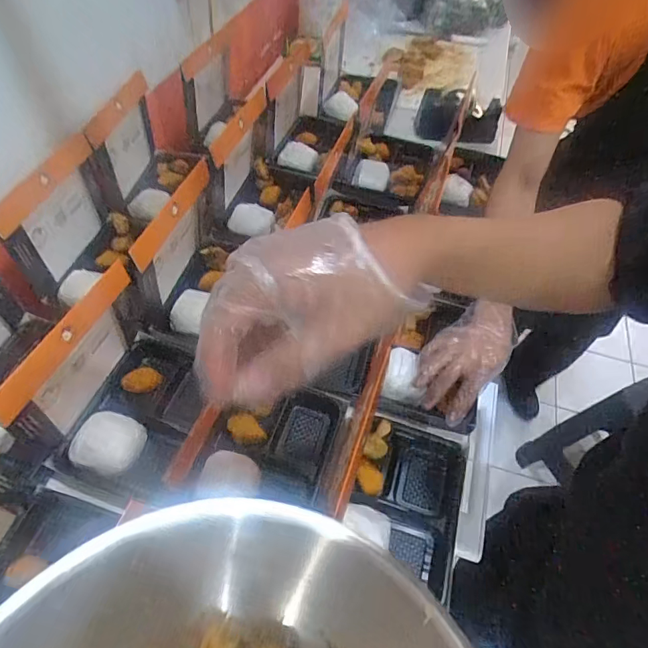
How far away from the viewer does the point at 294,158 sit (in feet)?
3.13

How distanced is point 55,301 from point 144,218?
9.59 inches

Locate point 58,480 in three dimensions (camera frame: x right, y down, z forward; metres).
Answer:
(-0.337, 0.200, 0.571)

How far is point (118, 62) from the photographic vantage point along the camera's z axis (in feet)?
2.90

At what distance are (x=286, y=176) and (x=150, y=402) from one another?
0.58 metres

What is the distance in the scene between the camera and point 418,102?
4.003 ft

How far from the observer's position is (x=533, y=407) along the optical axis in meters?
1.65

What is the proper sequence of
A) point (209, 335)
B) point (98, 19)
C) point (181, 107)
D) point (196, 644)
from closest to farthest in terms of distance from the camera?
point (209, 335)
point (196, 644)
point (98, 19)
point (181, 107)

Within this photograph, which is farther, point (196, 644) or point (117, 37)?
point (117, 37)

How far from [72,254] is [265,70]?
3.135 ft

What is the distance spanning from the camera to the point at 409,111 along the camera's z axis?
48.85 inches

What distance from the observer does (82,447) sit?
57.3 cm

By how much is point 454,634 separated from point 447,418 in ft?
1.40

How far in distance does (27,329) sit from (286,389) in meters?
0.62

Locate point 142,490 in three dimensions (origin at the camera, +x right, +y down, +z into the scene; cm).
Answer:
(-24.3, 22.4, 60.3)

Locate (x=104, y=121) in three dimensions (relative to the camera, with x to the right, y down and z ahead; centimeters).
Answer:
(-38.1, -35.1, 77.7)

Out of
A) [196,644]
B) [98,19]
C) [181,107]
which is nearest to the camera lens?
[196,644]

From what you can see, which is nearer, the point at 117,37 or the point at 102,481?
the point at 102,481

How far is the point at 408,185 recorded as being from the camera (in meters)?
0.98

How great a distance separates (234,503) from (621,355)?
1762 mm

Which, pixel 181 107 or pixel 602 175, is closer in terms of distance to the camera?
pixel 602 175

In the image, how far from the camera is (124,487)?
1.954 ft

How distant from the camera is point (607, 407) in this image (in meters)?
1.25
